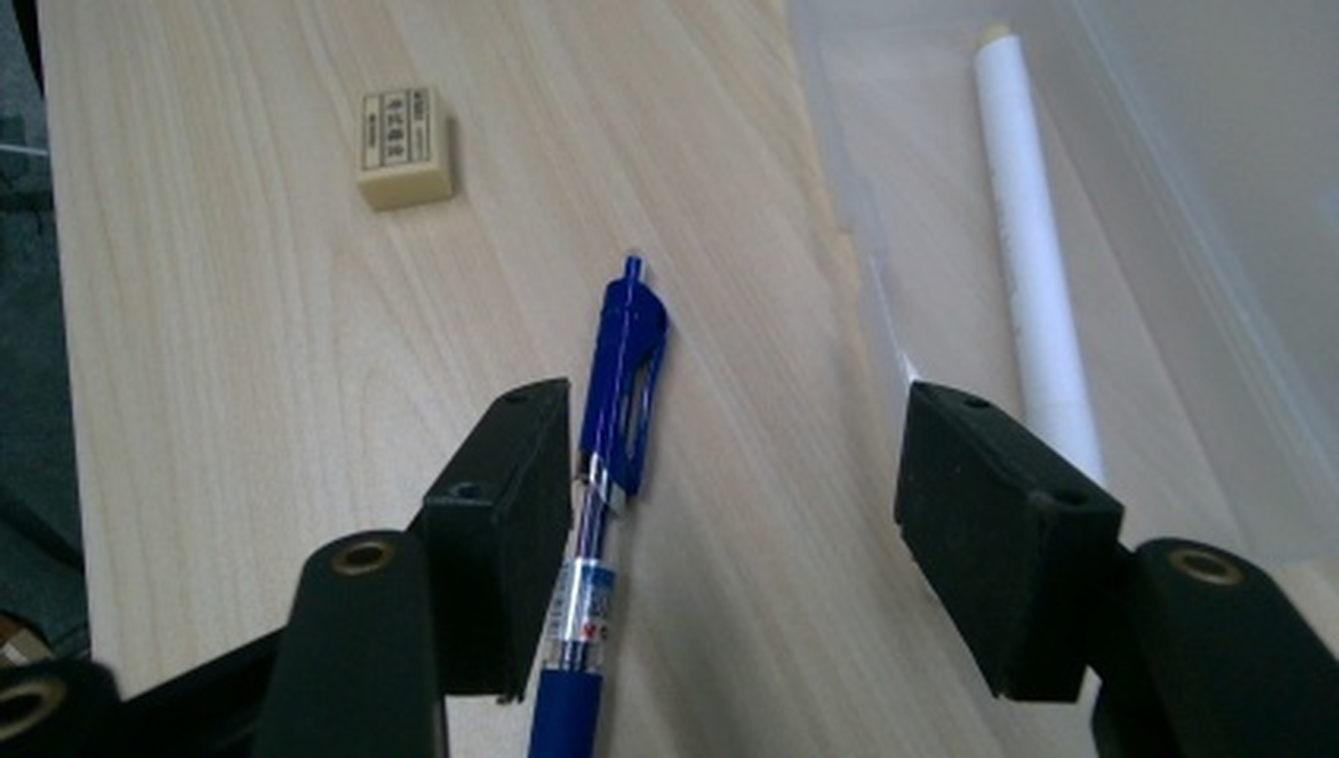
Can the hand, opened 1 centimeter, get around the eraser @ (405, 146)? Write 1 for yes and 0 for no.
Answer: 0
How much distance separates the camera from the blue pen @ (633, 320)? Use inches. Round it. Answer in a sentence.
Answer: From where the picture was taken, the blue pen @ (633, 320) is about 6 inches away.
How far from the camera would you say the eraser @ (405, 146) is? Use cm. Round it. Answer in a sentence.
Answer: The camera sees the eraser @ (405, 146) at a depth of 18 centimeters.
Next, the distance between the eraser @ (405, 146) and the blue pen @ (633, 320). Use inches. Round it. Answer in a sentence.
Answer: The straight-line distance between the eraser @ (405, 146) and the blue pen @ (633, 320) is 3 inches.
